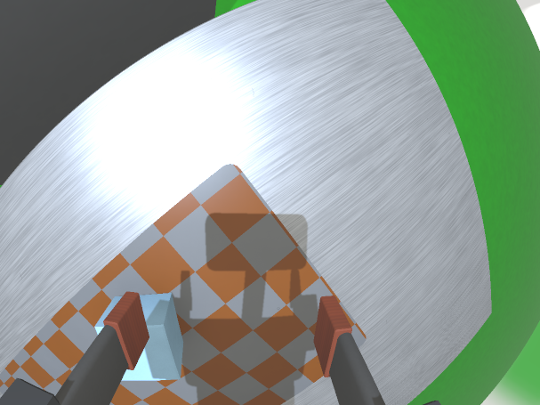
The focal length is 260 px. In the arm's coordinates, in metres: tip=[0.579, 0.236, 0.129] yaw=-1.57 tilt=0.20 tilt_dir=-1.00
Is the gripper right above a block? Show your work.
Block: pixel (160, 342)
Where the gripper would land: (216, 250)
Offset right in the image ~ -0.046 m
Offset up in the image ~ -0.053 m
Image right, in the arm's axes = (cos(yaw), sin(yaw)) = (cos(-1.57), sin(-1.57)) = (0.001, -1.000)
Image up, in the arm's axes = (-sin(yaw), cos(yaw)) = (1.000, 0.001)
Move = offset right * image right + offset up * image up = -0.046 * (0.001, -1.000) + (-0.053) * (1.000, 0.001) = (-0.053, 0.046) m
New position = tip + move = (0.579, 0.236) + (-0.053, 0.046) = (0.526, 0.282) m
Distance to move = sqrt((-0.053)**2 + 0.046**2) = 0.070 m
Lined up (within 0.02 m)? 0.070 >= 0.02, so no
